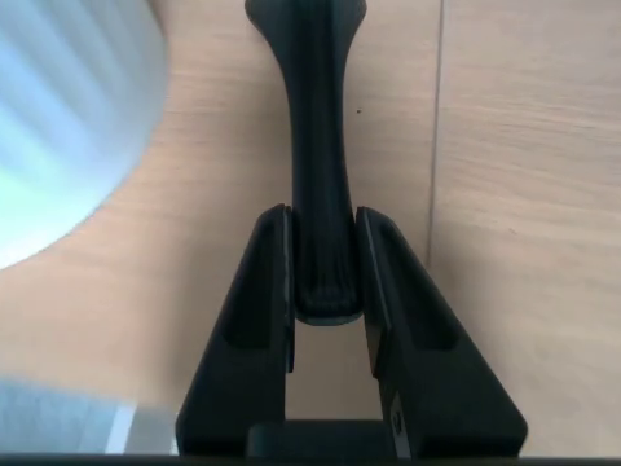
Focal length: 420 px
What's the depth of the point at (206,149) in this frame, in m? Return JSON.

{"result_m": 0.201}

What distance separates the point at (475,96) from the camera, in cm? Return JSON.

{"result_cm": 21.8}

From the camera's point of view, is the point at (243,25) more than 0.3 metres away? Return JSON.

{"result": false}

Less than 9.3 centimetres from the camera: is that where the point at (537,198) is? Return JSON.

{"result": false}

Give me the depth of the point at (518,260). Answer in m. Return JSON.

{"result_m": 0.178}

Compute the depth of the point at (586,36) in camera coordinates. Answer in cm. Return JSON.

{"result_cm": 23.3}

